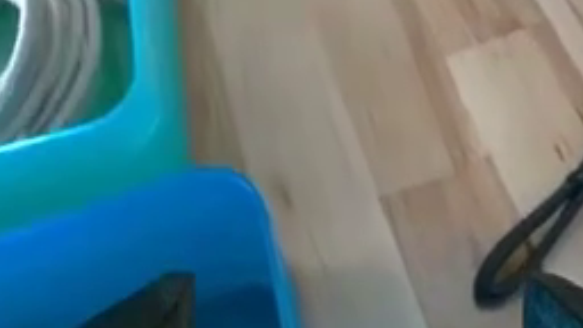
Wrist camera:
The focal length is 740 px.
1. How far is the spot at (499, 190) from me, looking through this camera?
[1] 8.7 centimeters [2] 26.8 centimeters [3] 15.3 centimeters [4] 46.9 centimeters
2
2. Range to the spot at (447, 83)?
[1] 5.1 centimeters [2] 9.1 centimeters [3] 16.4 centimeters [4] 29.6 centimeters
4
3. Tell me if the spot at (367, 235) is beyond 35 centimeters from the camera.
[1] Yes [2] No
2
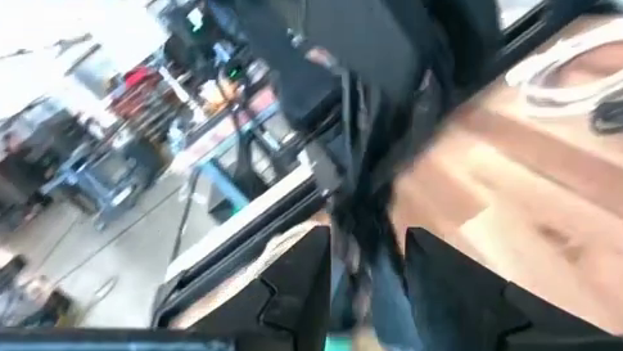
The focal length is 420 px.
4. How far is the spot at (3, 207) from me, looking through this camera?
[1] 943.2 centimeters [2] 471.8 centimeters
2
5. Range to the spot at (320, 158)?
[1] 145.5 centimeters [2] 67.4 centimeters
2
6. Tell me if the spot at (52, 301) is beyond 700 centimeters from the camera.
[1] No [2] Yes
1
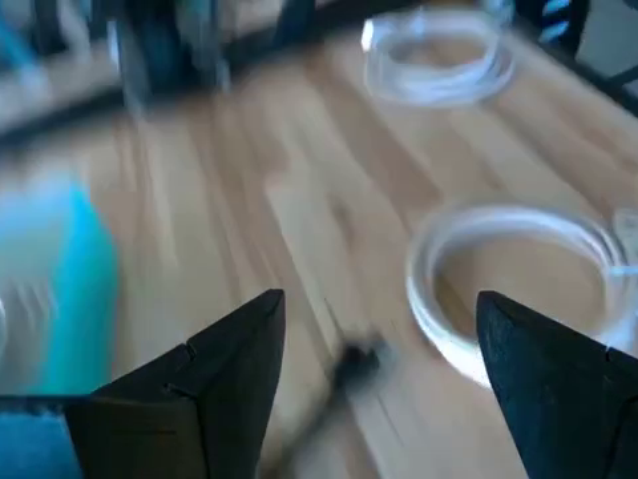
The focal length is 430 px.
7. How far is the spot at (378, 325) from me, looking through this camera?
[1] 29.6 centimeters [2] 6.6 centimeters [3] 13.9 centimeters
1
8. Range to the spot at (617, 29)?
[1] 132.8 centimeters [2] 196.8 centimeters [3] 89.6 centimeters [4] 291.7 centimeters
2
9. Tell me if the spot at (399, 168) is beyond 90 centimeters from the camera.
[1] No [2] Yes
1
